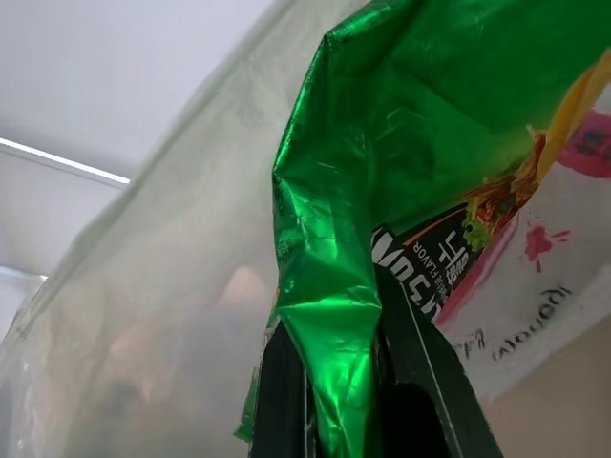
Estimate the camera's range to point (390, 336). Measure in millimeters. 65 millimeters from the camera.
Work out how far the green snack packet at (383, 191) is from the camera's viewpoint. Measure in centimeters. 8.7 centimeters or so.
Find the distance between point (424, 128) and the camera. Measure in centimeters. Looks like 8.4 centimeters.
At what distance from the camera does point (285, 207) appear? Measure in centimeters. The camera is 6.7 centimeters from point (285, 207).
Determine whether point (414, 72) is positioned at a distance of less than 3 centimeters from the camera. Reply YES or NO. NO
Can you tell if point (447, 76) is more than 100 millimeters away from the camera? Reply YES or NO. NO
